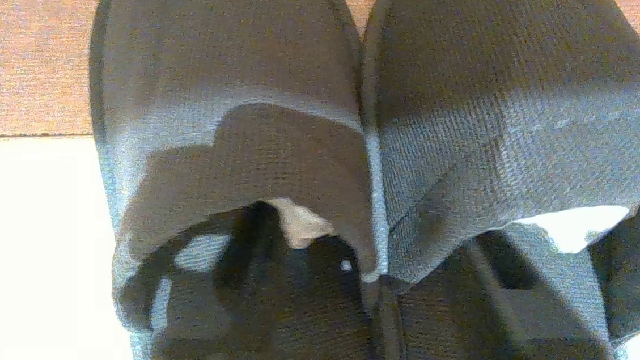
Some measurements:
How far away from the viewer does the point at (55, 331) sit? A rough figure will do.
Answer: 135 mm.
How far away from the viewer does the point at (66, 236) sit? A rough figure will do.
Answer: 138 mm.
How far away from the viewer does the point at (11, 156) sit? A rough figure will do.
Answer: 142 mm.
